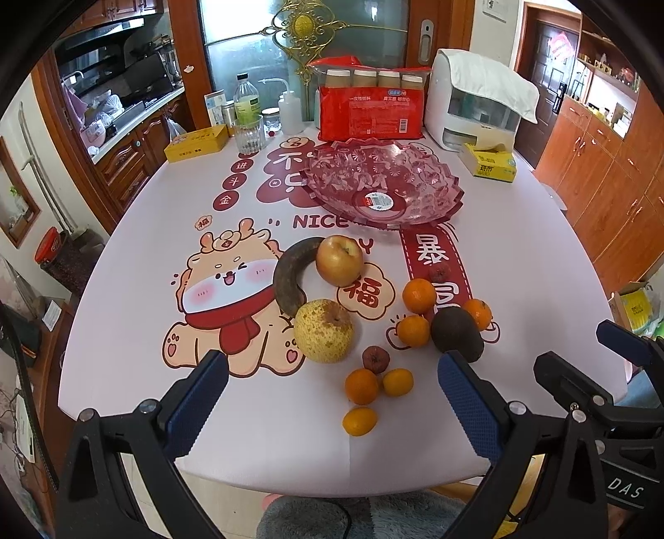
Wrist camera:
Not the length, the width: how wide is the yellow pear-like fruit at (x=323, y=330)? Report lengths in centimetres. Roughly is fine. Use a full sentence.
The estimated width of the yellow pear-like fruit at (x=323, y=330) is 6 centimetres.

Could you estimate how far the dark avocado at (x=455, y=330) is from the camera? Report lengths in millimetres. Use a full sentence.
The dark avocado at (x=455, y=330) is at a depth of 259 millimetres.

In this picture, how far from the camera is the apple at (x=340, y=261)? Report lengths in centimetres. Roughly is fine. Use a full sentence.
Measured from the camera, the apple at (x=340, y=261) is 31 centimetres away.

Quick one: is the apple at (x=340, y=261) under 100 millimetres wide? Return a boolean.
True

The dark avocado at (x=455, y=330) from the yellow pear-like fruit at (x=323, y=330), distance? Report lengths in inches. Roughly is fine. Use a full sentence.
The yellow pear-like fruit at (x=323, y=330) lies at a distance from the dark avocado at (x=455, y=330) of about 6 inches.

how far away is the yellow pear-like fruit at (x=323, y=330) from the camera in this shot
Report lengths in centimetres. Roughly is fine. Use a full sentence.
The z-distance from the camera to the yellow pear-like fruit at (x=323, y=330) is 25 centimetres.

